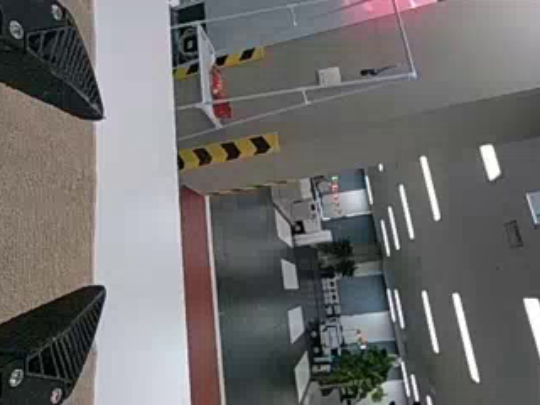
Seen from the camera, the leafy plant located at column 360, row 373 lies at a depth of 8.26 m.
Relative to the point at column 206, row 142, the point at column 518, row 167 is further back by 1.05 m.
The camera's distance to the point at column 14, row 269 comes out to 0.26 m.
Looking through the camera, the point at column 350, row 259 is about 10.51 m away.
In this photo, of the point at column 373, row 387 and the point at column 221, row 346, the more distant one is the point at column 373, row 387.
Measured point to point, the point at column 206, row 142 and the leafy plant located at column 360, row 373 are 7.65 m apart.
The image puts the point at column 383, row 64 at a depth of 2.19 m.
